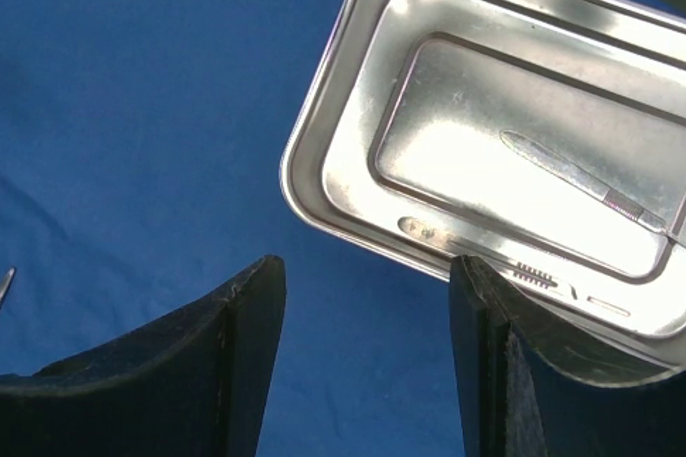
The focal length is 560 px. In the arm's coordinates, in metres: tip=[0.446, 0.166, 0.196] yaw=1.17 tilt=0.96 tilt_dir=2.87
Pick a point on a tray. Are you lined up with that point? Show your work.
Tray: at (502, 112)
Where the gripper would land, going straight down: (422, 253)
Gap right in the picture ~ 0.044 m
Gap up in the picture ~ 0.079 m
Picture right, in the arm's axes = (cos(yaw), sin(yaw)) = (cos(1.17), sin(1.17)) = (0.390, 0.921)
Picture up, in the arm's axes = (-sin(yaw), cos(yaw)) = (-0.921, 0.390)
Move = gap right * picture right + gap up * picture up = 0.044 * (0.390, 0.921) + 0.079 * (-0.921, 0.390) = (-0.056, 0.071) m
Goal = tip + move = (0.446, 0.166) + (-0.056, 0.071) = (0.390, 0.237) m
Length of the move = sqrt((-0.056)**2 + 0.071**2) = 0.090 m
Lined up (within 0.02 m)? 0.090 >= 0.02, so no
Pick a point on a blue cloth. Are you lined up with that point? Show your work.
Blue cloth: at (142, 6)
Where the gripper would land, going straight down: (422, 253)
Gap right in the picture ~ -0.178 m
Gap up in the picture ~ 0.153 m
Picture right, in the arm's axes = (cos(yaw), sin(yaw)) = (cos(1.17), sin(1.17)) = (0.390, 0.921)
Picture up, in the arm's axes = (-sin(yaw), cos(yaw)) = (-0.921, 0.390)
Move = gap right * picture right + gap up * picture up = -0.178 * (0.390, 0.921) + 0.153 * (-0.921, 0.390) = (-0.210, -0.104) m
Goal = tip + move = (0.446, 0.166) + (-0.210, -0.104) = (0.236, 0.062) m
Length of the move = sqrt((-0.210)**2 + (-0.104)**2) = 0.234 m
Lined up (within 0.02 m)? 0.234 >= 0.02, so no
